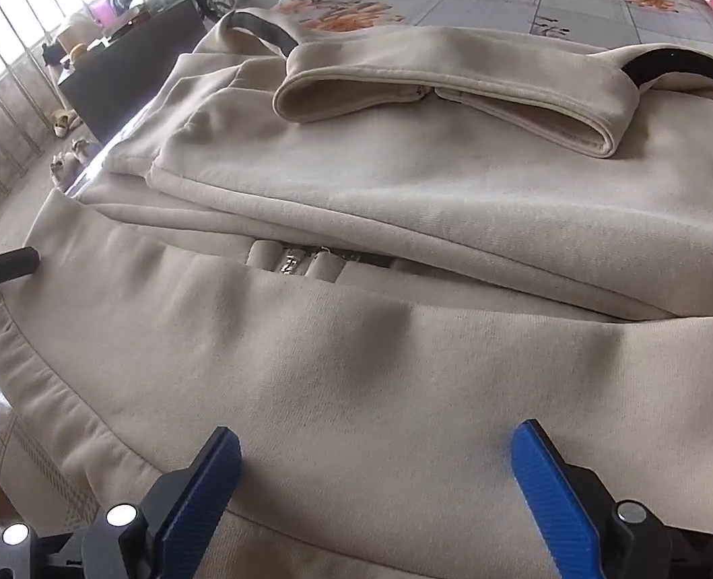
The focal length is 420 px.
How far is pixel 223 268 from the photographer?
0.163 metres

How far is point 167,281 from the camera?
6.79 inches

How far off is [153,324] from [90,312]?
0.054 metres

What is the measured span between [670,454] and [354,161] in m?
0.173

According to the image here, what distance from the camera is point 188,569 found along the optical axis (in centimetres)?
6.8

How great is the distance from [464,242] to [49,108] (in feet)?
8.545

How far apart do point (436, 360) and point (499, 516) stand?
5.1 cm

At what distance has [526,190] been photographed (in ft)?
0.494

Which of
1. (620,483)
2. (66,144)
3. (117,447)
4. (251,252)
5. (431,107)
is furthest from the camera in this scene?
(66,144)

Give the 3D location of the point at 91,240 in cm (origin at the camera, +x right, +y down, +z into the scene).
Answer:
(-15.4, -3.2, 20.6)

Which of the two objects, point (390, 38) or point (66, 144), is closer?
point (390, 38)

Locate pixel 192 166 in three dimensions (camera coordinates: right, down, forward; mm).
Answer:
(-86, -66, 201)

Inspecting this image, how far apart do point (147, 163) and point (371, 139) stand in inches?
5.39

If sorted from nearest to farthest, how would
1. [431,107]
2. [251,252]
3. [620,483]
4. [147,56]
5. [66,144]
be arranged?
[620,483] → [251,252] → [431,107] → [147,56] → [66,144]

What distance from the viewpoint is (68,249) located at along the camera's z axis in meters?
0.212

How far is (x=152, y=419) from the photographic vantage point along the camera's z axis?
0.439 feet

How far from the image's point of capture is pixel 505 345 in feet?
0.397

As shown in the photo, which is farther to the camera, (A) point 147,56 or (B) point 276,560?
(A) point 147,56

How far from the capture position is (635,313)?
4.49 inches

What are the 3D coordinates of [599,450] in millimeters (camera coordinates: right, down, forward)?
(69, 45, 97)

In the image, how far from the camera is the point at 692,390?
0.308 feet

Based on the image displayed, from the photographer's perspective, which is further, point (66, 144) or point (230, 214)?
point (66, 144)

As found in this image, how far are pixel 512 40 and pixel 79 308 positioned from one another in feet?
0.915
